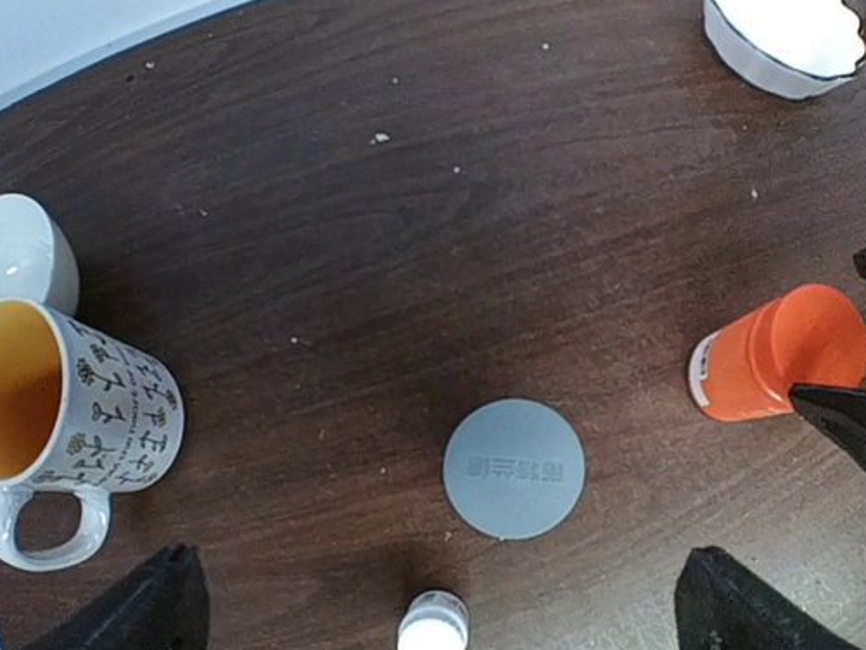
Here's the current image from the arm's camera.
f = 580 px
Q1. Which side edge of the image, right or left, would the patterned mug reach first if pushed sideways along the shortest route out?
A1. left

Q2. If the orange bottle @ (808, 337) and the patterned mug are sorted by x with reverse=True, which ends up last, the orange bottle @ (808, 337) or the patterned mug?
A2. the patterned mug

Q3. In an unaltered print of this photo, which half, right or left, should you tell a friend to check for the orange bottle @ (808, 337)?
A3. right

